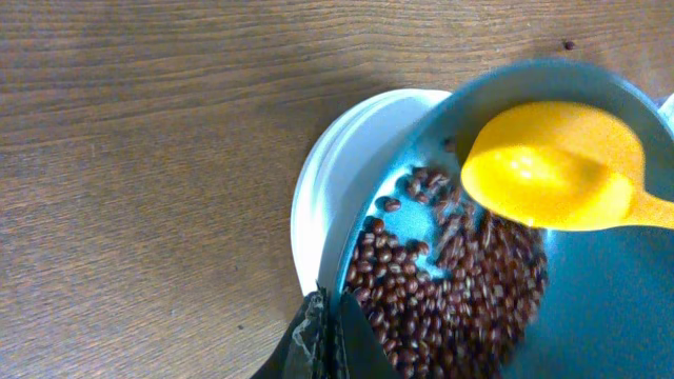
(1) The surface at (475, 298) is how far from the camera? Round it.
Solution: Roughly 17 cm
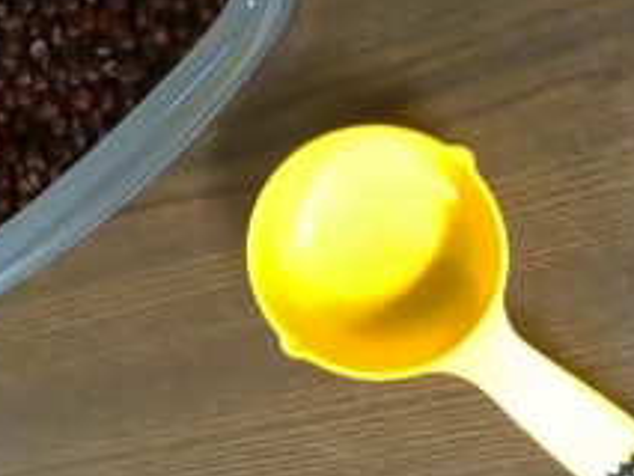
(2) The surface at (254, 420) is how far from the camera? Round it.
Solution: Roughly 29 cm
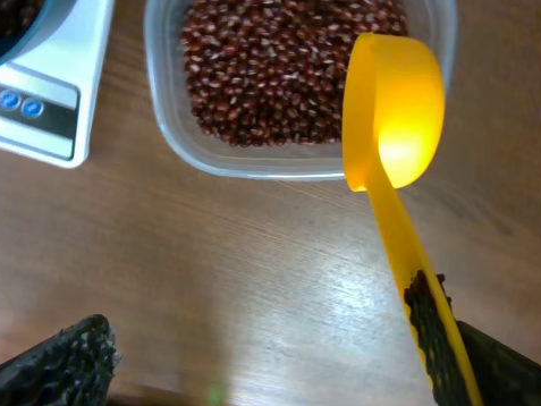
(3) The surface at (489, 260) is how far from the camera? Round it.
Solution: Roughly 33 cm
